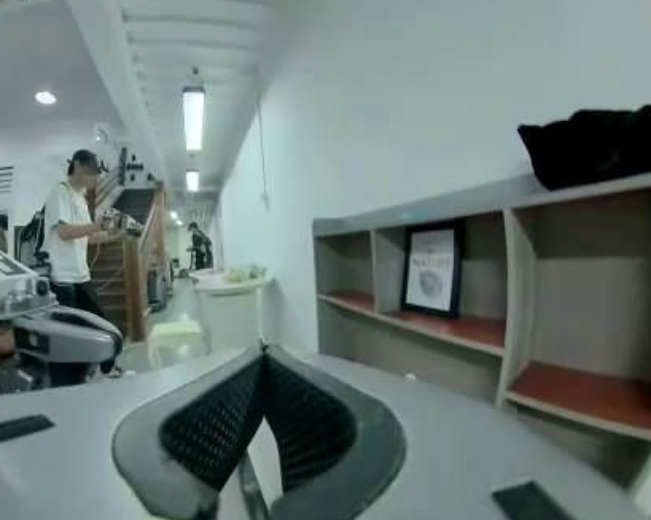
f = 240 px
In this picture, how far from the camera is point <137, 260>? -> Roughly 2.17 m.
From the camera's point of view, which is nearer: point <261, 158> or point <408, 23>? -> Point <408, 23>.
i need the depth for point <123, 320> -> Roughly 2.11 m.
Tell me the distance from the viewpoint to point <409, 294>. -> Roughly 0.68 m.
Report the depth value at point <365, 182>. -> Roughly 0.85 m.
